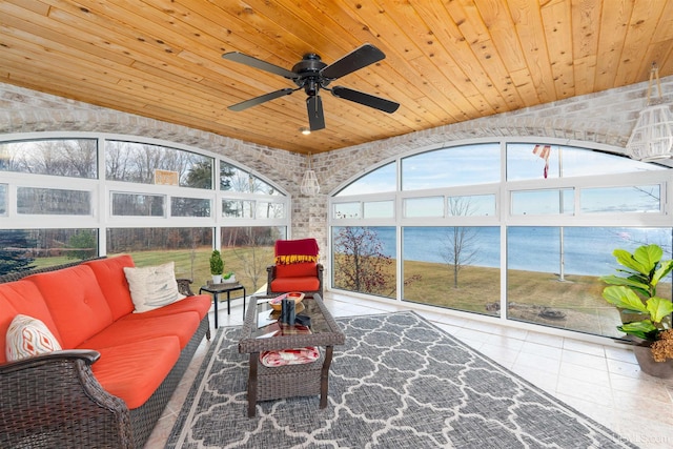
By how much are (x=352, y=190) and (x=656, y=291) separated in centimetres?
423

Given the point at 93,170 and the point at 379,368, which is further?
the point at 93,170

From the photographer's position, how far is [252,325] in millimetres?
2432

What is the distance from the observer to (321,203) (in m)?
6.00

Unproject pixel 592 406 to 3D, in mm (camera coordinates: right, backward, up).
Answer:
(1884, -2238, -1338)

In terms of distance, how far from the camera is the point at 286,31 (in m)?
2.03

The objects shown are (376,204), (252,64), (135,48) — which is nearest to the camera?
(252,64)

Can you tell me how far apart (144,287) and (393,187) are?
3.85 metres

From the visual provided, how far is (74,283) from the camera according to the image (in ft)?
7.49

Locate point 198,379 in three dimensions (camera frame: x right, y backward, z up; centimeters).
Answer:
(-119, -263, -134)

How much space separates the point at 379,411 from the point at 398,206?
11.2 feet

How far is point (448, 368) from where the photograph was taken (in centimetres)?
280

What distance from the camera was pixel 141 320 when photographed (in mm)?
2627

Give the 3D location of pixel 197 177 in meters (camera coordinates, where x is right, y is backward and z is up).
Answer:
(-2.11, -4.62, 0.72)

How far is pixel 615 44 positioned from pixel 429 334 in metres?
3.13

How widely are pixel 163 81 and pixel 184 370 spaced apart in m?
2.57

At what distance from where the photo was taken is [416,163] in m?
4.98

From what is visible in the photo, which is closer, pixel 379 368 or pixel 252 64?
pixel 252 64

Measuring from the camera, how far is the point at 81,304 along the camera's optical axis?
2.27 meters

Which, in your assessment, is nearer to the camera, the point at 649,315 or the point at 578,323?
the point at 649,315

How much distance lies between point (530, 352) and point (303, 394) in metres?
2.41

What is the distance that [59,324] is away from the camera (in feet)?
6.71

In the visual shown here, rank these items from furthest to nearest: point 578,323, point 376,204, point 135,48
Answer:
1. point 376,204
2. point 578,323
3. point 135,48
